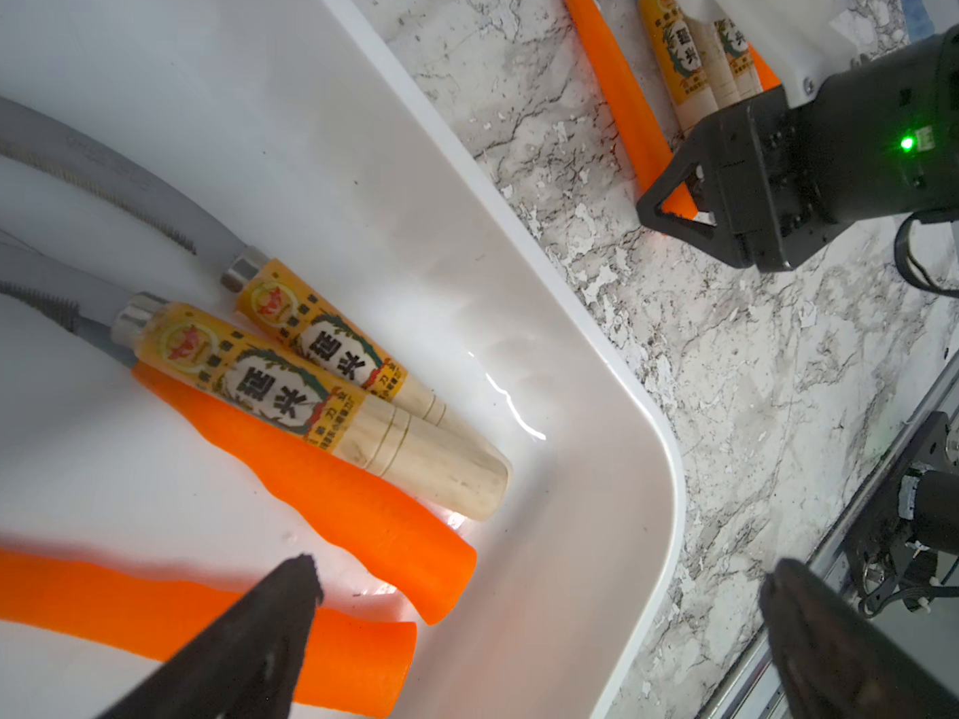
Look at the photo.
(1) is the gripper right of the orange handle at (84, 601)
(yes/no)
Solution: Yes.
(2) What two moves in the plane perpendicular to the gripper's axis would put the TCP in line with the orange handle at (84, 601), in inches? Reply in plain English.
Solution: Aligning the claw with the orange handle at (84, 601) in the gripper frame takes 5.5 inches to the left and 2.0 inches down.
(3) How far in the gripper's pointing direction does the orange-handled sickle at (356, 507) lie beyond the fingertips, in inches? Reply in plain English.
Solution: For the fingertips to be even with the orange-handled sickle at (356, 507), the arm must advance 2.6 inches.
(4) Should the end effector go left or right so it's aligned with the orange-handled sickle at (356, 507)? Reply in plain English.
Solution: With the gripper as reference, the orange-handled sickle at (356, 507) sits to the left.
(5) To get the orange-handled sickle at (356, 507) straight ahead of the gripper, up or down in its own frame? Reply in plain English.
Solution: For pointing at the orange-handled sickle at (356, 507), the required vertical shift in the end effector's frame is down.
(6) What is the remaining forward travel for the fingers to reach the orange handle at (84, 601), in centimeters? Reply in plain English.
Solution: In the gripper's forward direction, the gap from the tips to the orange handle at (84, 601) measures 2.8 centimeters.
